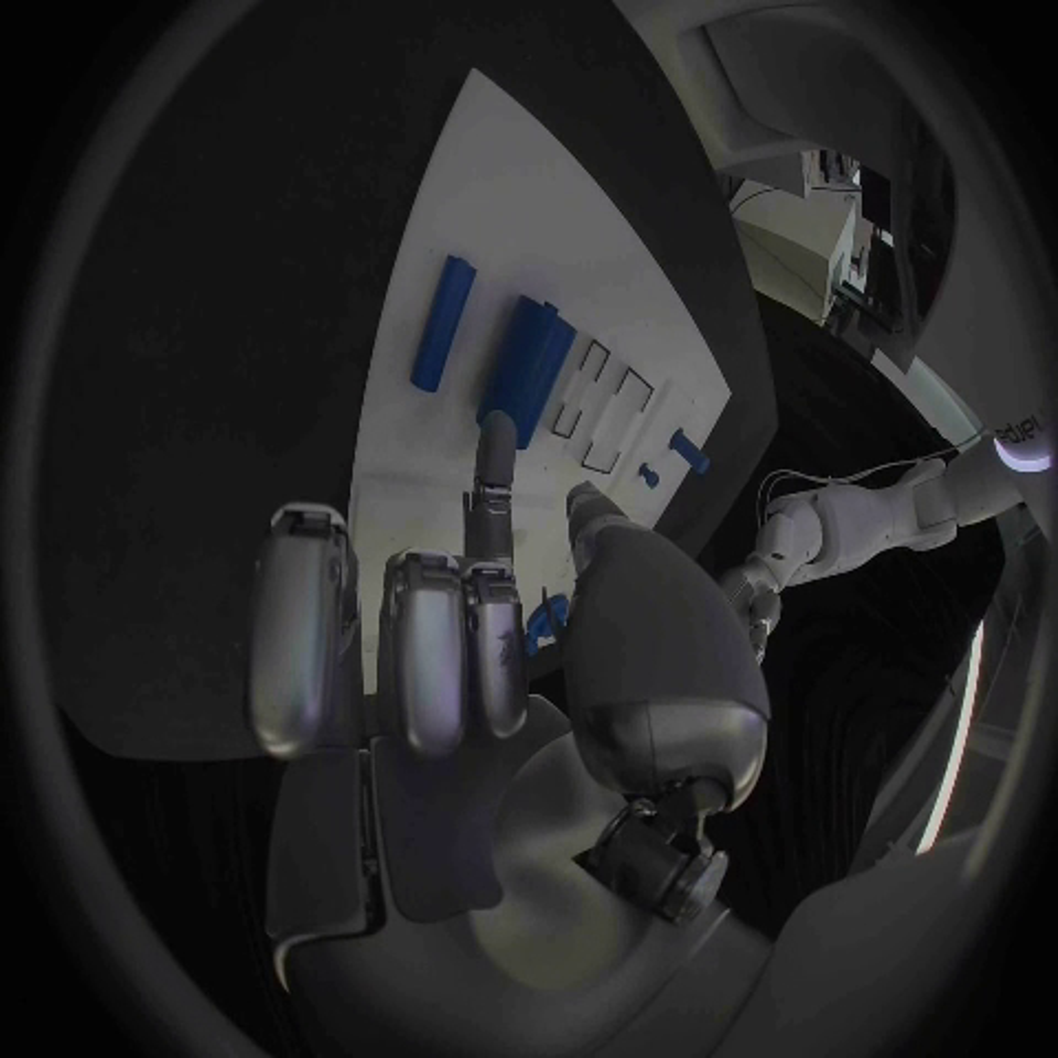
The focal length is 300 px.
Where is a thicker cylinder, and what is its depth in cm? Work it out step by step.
Location: (530, 355)
Endpoints: (494, 358), (551, 383)
Apparent size = √((551 − 494)² + (383 − 358)²) = 62 px
Real size ≈ 3.0 cm
Distance = focal length × real size ÷ apparent size = 300 × 3.0 ÷ 62 = 14.5 cm
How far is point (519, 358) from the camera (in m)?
0.134
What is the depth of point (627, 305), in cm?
17.6
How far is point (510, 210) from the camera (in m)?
0.112
